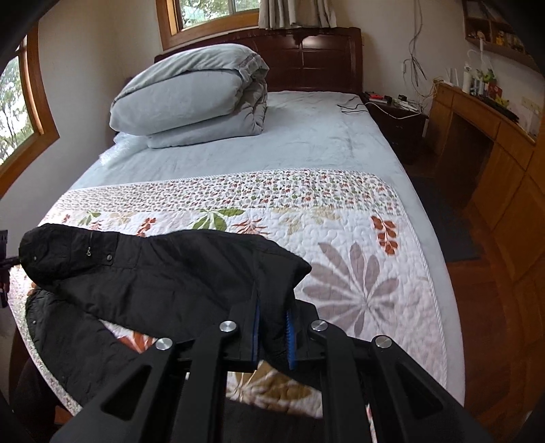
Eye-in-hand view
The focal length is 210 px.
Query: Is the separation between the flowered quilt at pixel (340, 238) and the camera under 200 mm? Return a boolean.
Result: false
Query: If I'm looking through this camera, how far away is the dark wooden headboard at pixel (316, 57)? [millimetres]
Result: about 1204 mm
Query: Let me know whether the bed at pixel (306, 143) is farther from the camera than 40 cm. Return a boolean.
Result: true
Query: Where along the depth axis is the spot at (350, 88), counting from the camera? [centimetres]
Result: about 131.5 cm
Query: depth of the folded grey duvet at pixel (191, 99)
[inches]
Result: about 27.6 in
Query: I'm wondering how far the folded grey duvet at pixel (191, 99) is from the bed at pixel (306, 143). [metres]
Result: about 0.519 m
